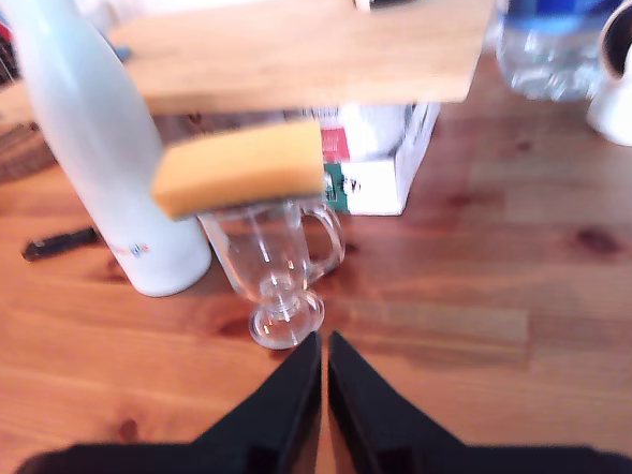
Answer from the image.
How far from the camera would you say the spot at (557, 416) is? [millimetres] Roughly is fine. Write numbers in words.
Two hundred fifty-five millimetres

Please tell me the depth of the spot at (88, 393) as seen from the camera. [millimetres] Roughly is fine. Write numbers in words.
Three hundred thirty-seven millimetres

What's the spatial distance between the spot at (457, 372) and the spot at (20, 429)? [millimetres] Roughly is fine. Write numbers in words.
Two hundred eighty-six millimetres

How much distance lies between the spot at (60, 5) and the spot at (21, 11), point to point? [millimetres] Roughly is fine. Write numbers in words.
Twenty-two millimetres

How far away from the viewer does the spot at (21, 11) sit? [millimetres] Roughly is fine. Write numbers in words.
Two hundred ninety millimetres

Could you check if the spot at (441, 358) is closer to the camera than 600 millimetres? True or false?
True

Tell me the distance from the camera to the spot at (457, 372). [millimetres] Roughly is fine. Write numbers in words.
Two hundred eighty-eight millimetres

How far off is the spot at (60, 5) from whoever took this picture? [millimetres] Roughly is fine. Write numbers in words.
Three hundred millimetres

